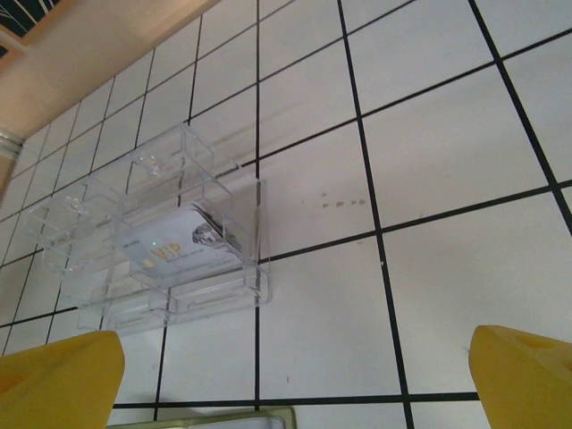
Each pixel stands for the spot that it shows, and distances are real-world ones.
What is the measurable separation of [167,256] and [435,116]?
213 mm

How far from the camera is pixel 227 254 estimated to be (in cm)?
24.4

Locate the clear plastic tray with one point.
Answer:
(107, 268)

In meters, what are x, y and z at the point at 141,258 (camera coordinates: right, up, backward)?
(-0.106, -0.030, -0.260)

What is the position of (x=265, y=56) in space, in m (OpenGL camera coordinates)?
(-0.021, 0.175, -0.380)

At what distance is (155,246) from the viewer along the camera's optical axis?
9.77 inches

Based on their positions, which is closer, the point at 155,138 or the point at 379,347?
the point at 379,347

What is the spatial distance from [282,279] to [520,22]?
9.50 inches

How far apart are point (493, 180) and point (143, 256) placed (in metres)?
0.239

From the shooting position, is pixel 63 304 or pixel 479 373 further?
pixel 63 304

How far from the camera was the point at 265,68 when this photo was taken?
1.220 feet

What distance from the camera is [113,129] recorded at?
1.698 ft

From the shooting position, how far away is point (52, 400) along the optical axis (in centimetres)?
6.8

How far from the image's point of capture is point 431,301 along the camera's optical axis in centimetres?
20.2

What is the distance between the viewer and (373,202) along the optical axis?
0.246 m

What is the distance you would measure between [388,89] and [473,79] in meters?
0.060

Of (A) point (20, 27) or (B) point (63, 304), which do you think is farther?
(A) point (20, 27)

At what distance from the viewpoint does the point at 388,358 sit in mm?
203
